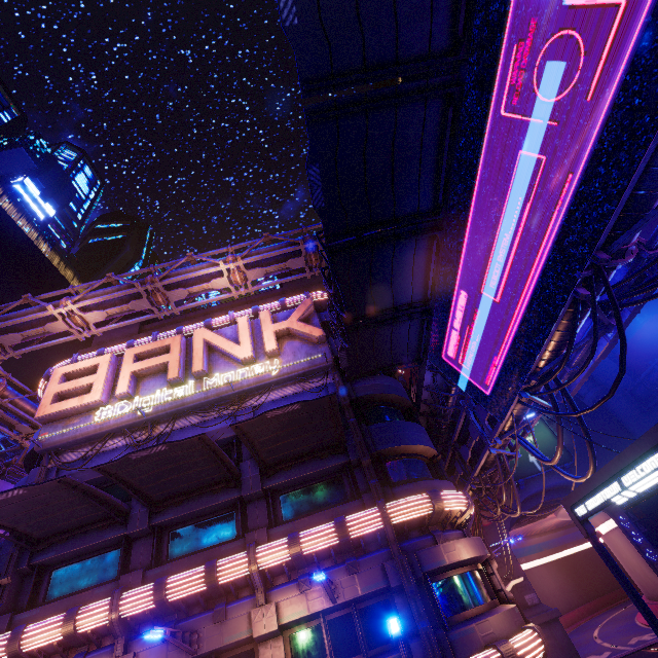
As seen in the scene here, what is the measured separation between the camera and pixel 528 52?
693cm

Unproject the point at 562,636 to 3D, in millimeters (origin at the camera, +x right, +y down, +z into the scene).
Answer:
(17807, 23442, 25047)

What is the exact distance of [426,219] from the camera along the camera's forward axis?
1127cm

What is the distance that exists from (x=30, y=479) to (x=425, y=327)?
20589 millimetres

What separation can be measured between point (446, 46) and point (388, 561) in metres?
16.2

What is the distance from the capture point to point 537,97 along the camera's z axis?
283 inches

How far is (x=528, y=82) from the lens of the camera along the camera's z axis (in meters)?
7.19

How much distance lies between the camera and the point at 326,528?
1250cm

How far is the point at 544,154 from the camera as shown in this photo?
7613 mm

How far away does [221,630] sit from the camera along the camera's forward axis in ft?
37.8

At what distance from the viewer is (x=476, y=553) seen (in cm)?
1297

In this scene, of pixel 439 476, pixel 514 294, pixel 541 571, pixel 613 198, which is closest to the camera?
pixel 613 198

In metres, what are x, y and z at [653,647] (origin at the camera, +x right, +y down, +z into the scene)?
(25.88, 25.39, 26.25)

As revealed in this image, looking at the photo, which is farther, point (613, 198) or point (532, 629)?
point (532, 629)

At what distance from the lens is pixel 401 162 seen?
33.4 feet

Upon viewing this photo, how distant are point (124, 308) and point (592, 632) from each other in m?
61.8

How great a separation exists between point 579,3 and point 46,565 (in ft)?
80.0

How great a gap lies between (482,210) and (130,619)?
18101mm

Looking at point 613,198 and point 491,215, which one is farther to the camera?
point 491,215

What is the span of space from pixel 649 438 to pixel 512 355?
16.6ft

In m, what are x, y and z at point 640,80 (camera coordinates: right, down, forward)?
(5.45, -4.35, 5.77)

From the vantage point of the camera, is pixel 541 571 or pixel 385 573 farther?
pixel 541 571

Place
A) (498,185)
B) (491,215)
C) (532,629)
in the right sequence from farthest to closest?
(532,629)
(491,215)
(498,185)
